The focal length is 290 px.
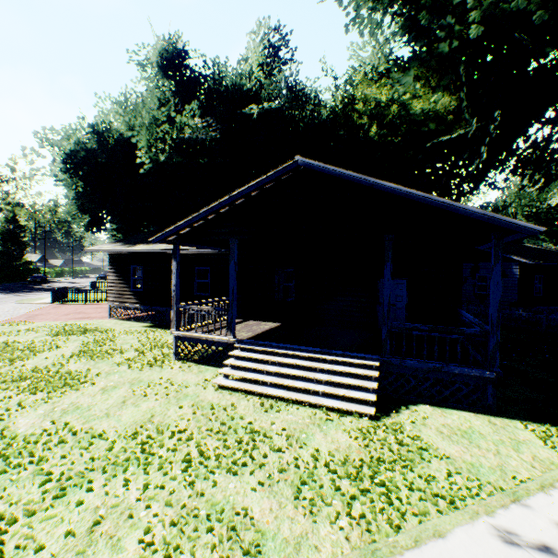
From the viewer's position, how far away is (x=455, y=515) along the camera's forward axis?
4.11m

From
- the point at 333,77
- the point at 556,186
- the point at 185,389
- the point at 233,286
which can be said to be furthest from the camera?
the point at 556,186

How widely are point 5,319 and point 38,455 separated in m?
18.0

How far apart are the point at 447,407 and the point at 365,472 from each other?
3.87 metres

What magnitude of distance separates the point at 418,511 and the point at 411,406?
371cm

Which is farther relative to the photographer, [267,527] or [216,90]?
[216,90]

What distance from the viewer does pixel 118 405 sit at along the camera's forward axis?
7.32 metres

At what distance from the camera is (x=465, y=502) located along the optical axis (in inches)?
174

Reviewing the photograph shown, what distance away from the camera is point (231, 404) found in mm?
7401

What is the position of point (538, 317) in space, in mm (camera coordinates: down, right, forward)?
(2383, 16090, 18366)

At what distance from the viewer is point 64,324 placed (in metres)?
16.9

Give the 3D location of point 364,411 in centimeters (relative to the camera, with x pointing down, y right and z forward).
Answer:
(312, 200, 697)

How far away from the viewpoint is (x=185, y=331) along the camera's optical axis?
10.9m

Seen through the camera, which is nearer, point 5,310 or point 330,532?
point 330,532

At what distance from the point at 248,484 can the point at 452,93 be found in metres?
21.8

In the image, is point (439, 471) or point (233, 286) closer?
point (439, 471)

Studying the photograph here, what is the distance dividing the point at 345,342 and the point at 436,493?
588cm

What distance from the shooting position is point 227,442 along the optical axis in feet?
19.3

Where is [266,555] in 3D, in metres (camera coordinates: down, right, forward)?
(3.33, -0.15, 3.57)

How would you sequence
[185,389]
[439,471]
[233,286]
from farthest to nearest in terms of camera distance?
[233,286], [185,389], [439,471]

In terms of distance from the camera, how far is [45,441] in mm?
5651

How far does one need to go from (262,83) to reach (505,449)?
26.4 m

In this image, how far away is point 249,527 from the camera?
3.90 metres
